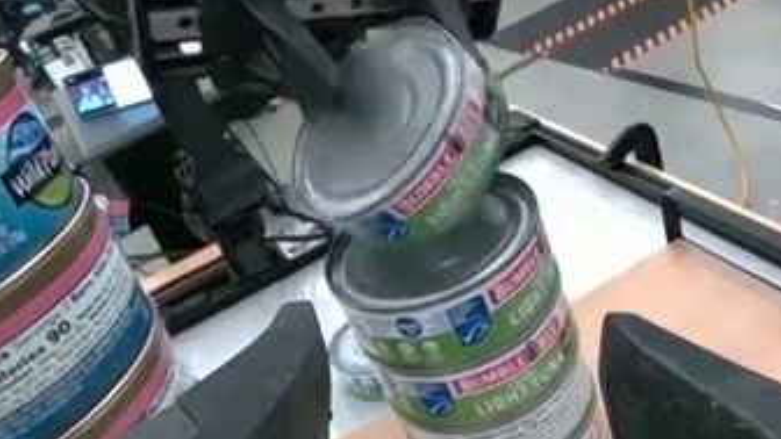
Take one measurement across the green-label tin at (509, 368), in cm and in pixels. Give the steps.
Physical size ≈ 7.5 cm
Opposite edges: (399, 412), (578, 341)
Size in pixels = √((578 - 399)² + (412 - 341)²) = 193 px
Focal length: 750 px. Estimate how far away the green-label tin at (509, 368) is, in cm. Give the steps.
Depth = focal length × physical size / size in pixels = 750 × 7.5 / 193 = 29.1 cm
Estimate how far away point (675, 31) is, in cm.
329.8
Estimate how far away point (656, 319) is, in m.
0.39
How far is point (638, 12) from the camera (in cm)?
363.6
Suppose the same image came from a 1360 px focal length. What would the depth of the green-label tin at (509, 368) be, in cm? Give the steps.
Depth = focal length × physical size / size in pixels = 1360 × 7.5 / 193 = 52.8 cm
